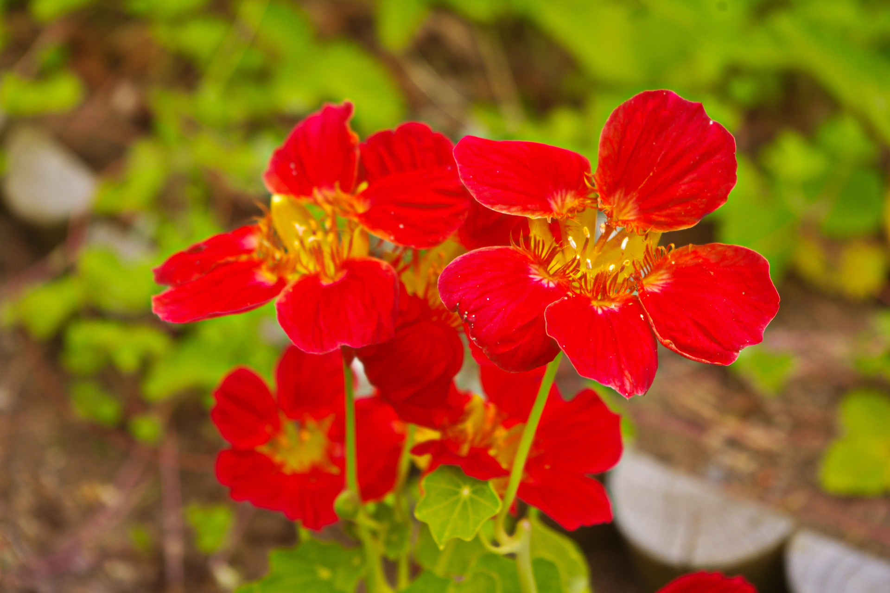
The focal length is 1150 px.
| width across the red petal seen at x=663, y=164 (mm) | 23 |
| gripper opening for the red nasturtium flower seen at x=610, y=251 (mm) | 53 |
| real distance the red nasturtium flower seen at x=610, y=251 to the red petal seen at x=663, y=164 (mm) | 20 |
